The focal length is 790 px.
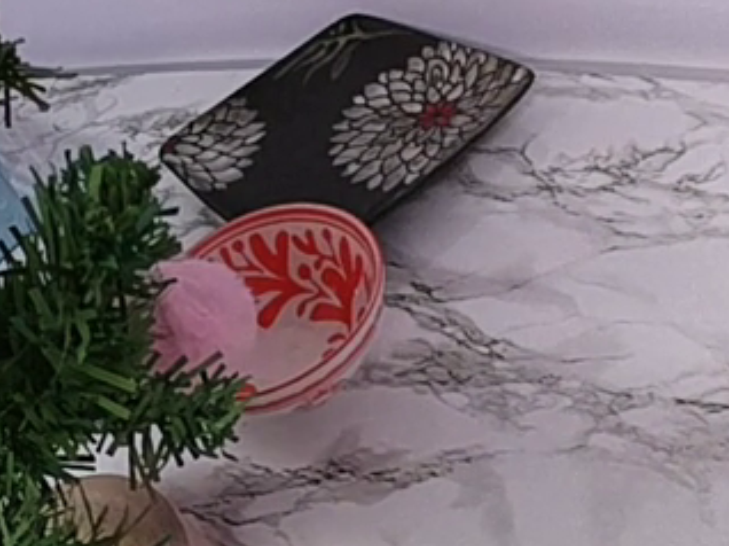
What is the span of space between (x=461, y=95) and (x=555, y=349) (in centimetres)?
19.8

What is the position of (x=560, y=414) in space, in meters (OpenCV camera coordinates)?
(0.086, 0.060, 0.333)

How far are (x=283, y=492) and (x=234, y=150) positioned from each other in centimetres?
26.2

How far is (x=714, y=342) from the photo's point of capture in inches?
13.06

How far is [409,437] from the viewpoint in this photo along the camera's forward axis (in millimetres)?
347

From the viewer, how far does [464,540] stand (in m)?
0.305

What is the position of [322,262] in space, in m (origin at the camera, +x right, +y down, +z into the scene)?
(-0.021, -0.005, 0.392)

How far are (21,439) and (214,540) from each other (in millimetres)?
196

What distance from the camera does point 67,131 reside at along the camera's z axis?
0.657 m

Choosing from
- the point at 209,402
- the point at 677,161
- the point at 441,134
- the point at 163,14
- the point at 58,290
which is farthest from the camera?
the point at 163,14

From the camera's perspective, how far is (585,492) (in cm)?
30.4

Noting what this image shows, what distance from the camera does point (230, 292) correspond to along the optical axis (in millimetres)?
287

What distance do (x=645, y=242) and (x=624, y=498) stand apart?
13.8 centimetres

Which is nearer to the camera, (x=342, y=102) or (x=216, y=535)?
(x=216, y=535)

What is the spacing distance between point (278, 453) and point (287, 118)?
0.258 m

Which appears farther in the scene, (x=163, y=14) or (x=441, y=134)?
(x=163, y=14)

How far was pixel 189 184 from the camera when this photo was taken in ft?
1.630

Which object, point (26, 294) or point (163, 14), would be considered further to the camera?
point (163, 14)

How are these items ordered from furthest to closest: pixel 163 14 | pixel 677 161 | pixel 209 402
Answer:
pixel 163 14 → pixel 677 161 → pixel 209 402

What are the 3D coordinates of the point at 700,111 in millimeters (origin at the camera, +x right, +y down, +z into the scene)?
(200, -92, 433)

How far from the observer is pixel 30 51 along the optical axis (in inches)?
31.75

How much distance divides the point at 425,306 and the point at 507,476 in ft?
0.350

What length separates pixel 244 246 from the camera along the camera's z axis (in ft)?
1.288
